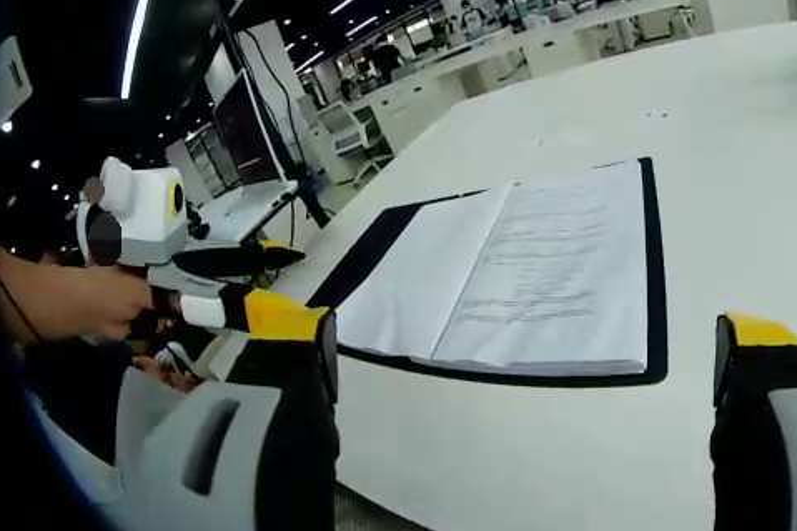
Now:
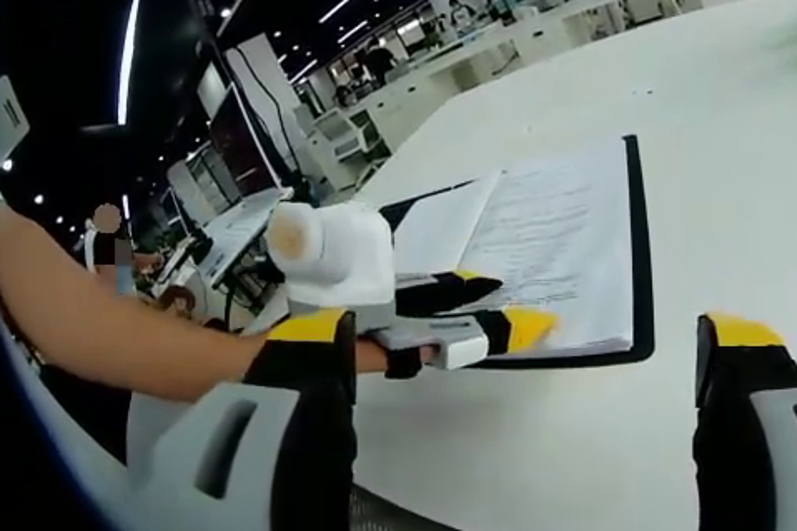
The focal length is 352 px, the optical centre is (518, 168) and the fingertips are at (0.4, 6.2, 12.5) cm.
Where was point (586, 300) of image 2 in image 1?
[600, 318]
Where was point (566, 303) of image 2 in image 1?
[579, 320]
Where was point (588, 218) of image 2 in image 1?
[603, 239]
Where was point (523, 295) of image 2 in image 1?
[536, 311]
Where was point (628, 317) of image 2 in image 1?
[642, 338]
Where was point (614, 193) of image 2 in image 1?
[629, 215]
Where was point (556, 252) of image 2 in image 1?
[570, 271]
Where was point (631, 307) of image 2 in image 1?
[645, 329]
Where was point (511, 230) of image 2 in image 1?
[524, 244]
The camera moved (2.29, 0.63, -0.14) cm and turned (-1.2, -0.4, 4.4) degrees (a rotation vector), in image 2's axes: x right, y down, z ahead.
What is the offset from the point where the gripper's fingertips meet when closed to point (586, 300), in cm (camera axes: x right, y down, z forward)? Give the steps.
Match in image 1: (600, 318)
Lens distortion: too large to triangulate
Depth by eye ≈ 25.4 cm
Right of the camera ≈ 5.2 cm
Down from the camera ≈ 10.1 cm
Offset = (right, down, depth) - fingertips = (5.2, 10.1, 25.4) - (0.4, 6.2, 12.5) = (4.8, 3.9, 12.9) cm
Is that point where the fingertips would close? no
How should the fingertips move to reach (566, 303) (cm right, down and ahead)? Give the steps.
Match in image 1: (579, 320)
Lens distortion: too large to triangulate
Depth by eye ≈ 25.9 cm
Right of the camera ≈ 3.8 cm
Down from the camera ≈ 10.5 cm
Offset = (right, down, depth) - fingertips = (3.8, 10.5, 25.9) - (0.4, 6.2, 12.5) = (3.4, 4.3, 13.4) cm
Is that point where the fingertips would close? no
